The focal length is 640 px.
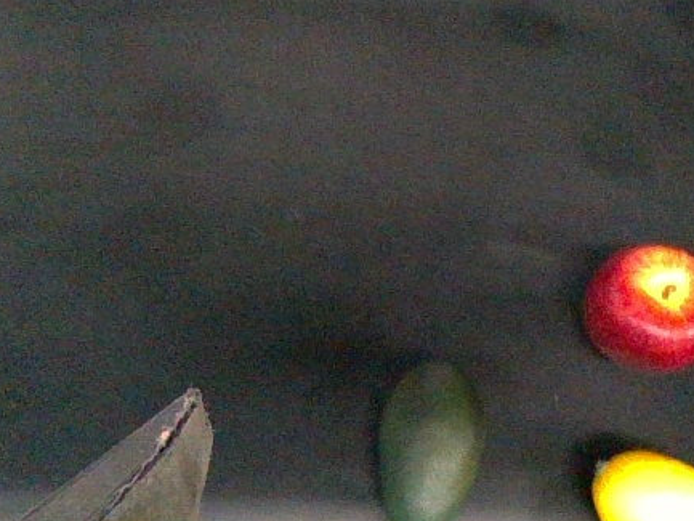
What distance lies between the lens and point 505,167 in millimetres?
468

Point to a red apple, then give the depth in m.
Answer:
[656, 306], 0.345 m

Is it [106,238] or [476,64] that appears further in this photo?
[476,64]

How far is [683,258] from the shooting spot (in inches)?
14.08

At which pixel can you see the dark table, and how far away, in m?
[217, 130], 0.478 m

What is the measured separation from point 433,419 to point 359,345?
8.6 cm

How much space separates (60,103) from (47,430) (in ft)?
0.793

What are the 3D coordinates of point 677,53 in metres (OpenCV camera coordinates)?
(0.287, -0.181, 0.530)

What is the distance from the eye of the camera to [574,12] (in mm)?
548

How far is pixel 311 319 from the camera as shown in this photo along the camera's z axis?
41.0 cm

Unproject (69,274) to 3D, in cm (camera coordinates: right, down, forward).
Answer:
(-17.5, 0.9, 42.2)

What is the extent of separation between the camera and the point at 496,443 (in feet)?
1.223

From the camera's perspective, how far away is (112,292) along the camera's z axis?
417mm

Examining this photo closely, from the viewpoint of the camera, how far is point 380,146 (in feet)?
1.557

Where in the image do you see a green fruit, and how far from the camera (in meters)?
[431,451], 0.321 meters

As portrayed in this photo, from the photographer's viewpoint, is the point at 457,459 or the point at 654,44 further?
the point at 654,44

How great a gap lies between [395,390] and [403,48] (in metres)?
0.298

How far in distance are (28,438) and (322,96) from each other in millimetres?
302

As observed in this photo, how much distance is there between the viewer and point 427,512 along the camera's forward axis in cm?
31.3

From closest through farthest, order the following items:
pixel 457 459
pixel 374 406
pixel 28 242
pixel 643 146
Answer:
pixel 457 459 → pixel 374 406 → pixel 28 242 → pixel 643 146
